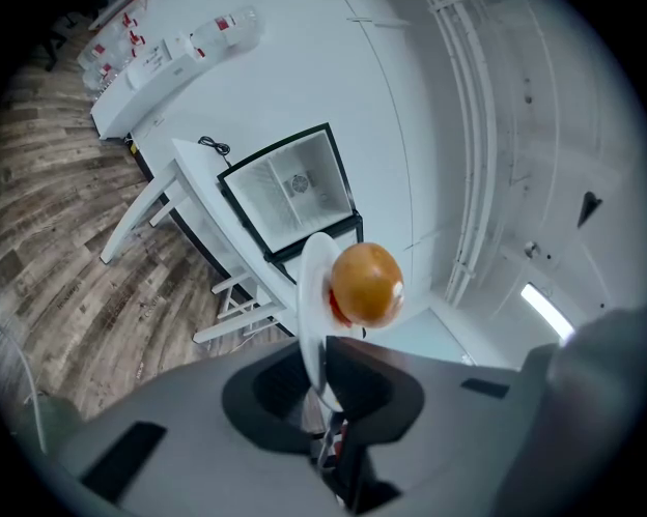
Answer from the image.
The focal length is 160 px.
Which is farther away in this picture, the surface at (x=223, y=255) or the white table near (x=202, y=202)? the surface at (x=223, y=255)
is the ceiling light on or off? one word On
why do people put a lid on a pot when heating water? The lid keeps heat and steam in, so the water boils faster.
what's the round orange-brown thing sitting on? It's on a white plate.
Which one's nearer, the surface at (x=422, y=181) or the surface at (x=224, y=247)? the surface at (x=224, y=247)
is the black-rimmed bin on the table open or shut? Open at the top
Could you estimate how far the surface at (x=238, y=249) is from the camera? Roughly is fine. about 52cm
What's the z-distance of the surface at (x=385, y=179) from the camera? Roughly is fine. about 135cm
